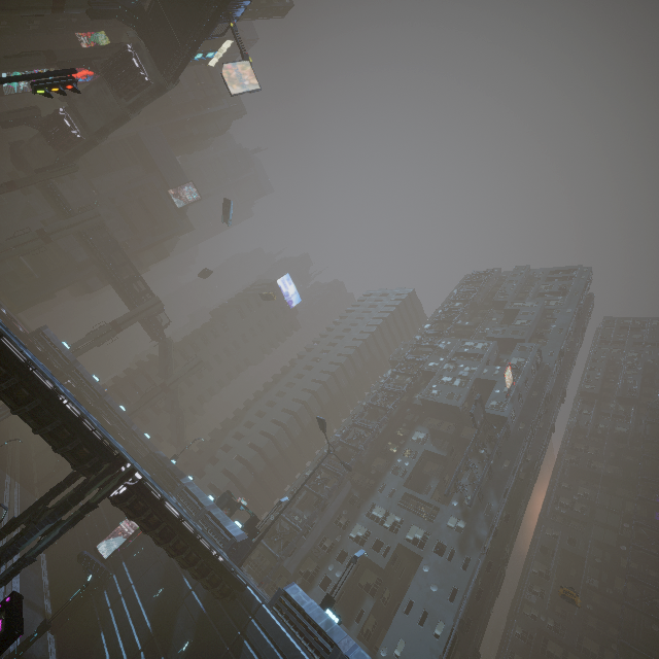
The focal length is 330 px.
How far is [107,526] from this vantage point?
1369 inches

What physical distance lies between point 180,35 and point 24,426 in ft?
256

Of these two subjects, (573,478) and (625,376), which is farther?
(625,376)

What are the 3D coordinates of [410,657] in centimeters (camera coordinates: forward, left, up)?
(2756, -676, -2743)

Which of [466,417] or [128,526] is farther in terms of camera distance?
[466,417]

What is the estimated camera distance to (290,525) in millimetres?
40094

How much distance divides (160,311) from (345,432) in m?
41.8

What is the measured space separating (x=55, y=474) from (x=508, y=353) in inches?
2870

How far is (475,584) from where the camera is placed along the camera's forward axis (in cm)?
3145

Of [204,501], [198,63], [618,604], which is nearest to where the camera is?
[204,501]

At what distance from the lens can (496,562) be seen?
35.7 meters

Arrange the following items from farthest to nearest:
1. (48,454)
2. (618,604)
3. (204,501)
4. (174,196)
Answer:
(174,196) > (48,454) > (618,604) > (204,501)

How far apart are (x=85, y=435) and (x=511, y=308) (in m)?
64.5

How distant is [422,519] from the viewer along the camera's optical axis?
36.7 metres

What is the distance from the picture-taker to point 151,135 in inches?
2899

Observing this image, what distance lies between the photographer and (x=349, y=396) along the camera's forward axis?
73125mm

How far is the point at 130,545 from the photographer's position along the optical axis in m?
31.5

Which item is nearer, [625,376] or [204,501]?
[204,501]

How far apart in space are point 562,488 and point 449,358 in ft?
102

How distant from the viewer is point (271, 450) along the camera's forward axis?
5947cm

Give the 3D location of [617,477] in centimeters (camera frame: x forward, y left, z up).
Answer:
(5472, -4779, -2454)

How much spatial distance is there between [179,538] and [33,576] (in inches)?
879

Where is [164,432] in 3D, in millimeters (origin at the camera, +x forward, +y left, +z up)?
(74812, 37523, -23496)
